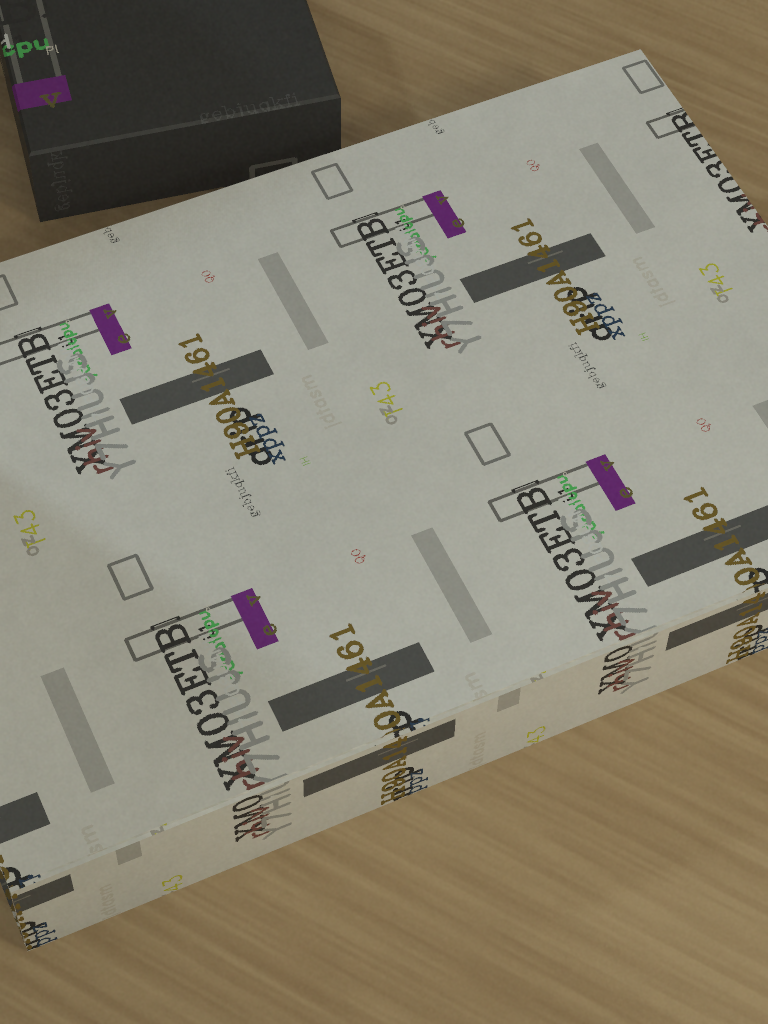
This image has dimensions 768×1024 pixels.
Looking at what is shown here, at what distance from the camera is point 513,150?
601mm

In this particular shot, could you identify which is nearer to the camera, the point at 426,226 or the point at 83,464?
the point at 83,464

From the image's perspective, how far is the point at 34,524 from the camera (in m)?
0.535

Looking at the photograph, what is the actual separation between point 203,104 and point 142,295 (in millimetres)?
70

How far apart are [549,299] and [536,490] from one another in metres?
0.057

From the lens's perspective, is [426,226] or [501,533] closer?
[501,533]

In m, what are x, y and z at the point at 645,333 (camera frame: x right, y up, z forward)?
(0.064, 0.044, 0.568)

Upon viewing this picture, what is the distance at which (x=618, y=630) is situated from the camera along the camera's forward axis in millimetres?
521

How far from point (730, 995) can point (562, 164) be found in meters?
0.218

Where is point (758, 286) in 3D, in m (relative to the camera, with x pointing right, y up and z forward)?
(0.093, 0.056, 0.577)

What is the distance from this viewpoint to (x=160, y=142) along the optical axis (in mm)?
614

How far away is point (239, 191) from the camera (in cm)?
59.2

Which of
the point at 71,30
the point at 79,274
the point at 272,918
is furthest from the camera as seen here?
the point at 71,30

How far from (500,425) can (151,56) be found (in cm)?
15.4

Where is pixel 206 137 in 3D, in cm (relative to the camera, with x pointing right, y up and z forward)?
(-4.7, 10.0, 61.7)

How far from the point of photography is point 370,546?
53.3 centimetres

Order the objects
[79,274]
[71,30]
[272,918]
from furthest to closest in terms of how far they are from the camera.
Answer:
[71,30] → [79,274] → [272,918]

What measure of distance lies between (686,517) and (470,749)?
0.242ft

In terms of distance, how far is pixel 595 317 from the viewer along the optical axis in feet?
1.874

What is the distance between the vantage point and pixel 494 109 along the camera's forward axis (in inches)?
23.99

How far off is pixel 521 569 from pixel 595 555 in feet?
0.058

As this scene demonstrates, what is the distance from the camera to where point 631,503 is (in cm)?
54.1

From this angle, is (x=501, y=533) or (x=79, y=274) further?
(x=79, y=274)
